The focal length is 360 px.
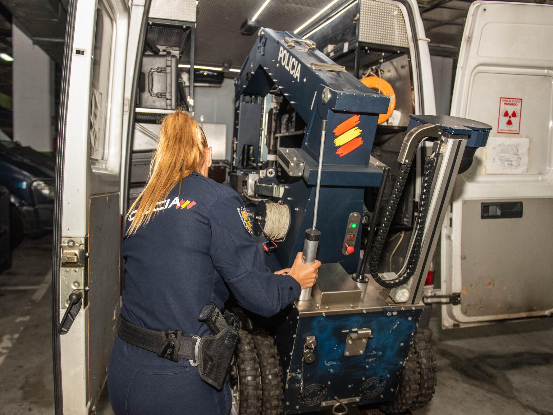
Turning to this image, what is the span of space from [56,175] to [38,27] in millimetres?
7257

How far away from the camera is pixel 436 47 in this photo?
27.1ft

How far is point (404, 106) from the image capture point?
3.12 metres

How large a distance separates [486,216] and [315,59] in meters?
1.89

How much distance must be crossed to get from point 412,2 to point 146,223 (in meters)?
2.83

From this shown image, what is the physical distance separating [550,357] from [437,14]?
555 centimetres

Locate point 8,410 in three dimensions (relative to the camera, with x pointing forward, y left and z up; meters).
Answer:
(2.78, 2.09, -1.58)

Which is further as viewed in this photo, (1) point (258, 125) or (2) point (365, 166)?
(1) point (258, 125)

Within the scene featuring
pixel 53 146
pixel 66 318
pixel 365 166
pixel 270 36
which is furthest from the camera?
pixel 53 146

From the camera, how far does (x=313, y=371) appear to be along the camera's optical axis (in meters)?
2.08

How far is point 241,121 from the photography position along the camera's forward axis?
14.6 feet

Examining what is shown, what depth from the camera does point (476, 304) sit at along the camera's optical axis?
9.71ft

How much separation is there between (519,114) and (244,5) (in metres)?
2.66

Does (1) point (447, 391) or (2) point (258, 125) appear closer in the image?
(1) point (447, 391)

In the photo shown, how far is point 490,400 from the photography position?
3168 millimetres

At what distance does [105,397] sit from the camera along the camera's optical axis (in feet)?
9.84

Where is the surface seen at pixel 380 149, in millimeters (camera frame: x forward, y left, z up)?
(3438, -976, 542)

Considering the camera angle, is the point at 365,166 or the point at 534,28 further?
the point at 534,28

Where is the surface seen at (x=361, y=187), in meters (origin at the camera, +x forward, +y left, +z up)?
(2.14, -0.50, 0.12)

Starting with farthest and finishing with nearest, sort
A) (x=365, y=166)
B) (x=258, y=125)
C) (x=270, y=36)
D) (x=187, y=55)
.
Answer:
1. (x=187, y=55)
2. (x=258, y=125)
3. (x=270, y=36)
4. (x=365, y=166)

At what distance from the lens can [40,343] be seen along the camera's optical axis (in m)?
3.71

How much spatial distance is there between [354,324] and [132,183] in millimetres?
2519

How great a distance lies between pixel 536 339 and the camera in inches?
172
